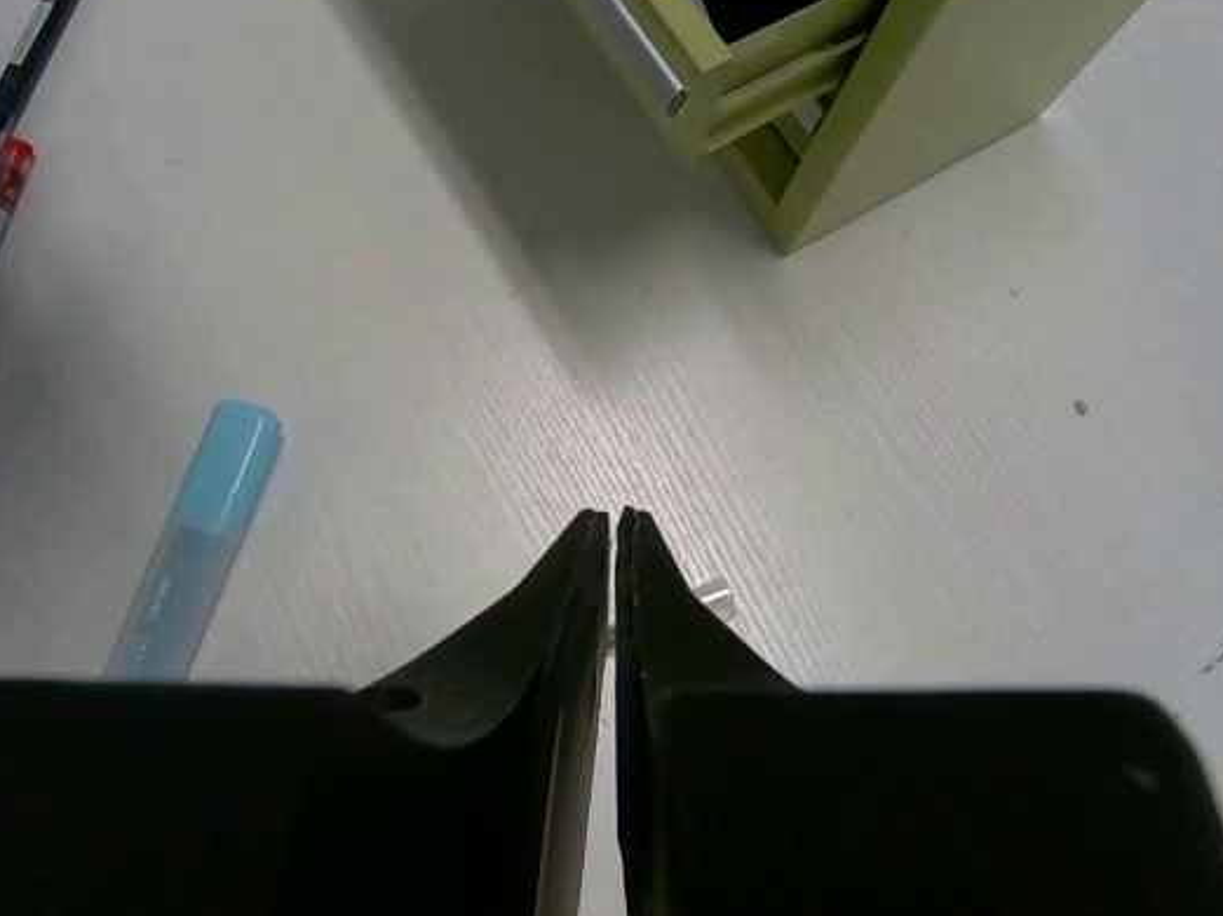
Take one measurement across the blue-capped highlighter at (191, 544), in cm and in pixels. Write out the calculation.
Physical size ≈ 2.4 cm
Edges: (163, 533), (232, 561)
Size in the image = √((232 − 163)² + (561 − 533)²) = 74 px
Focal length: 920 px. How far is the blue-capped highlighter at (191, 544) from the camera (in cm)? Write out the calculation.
Distance from the camera = focal length × physical size / size in the image = 920 × 2.4 / 74 = 29.8 cm
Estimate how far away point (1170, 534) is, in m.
0.371
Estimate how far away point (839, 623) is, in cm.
33.9
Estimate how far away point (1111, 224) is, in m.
0.409
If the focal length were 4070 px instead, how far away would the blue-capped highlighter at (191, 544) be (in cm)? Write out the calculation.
Distance from the camera = focal length × physical size / size in the image = 4070 × 2.4 / 74 = 132.0 cm
